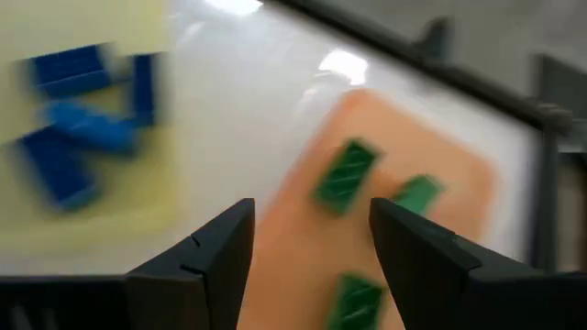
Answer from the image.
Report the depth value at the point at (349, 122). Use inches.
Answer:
Approximately 10.5in.
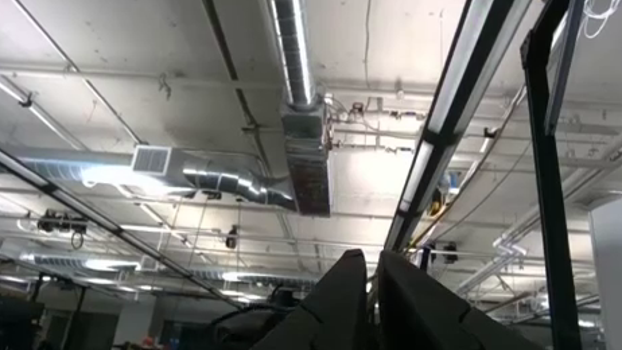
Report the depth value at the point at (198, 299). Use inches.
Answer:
Approximately 202.4in.
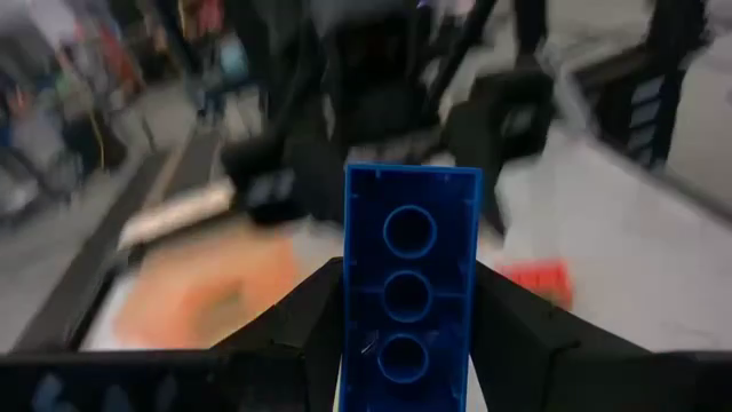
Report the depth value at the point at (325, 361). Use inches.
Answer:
Approximately 2.8in.
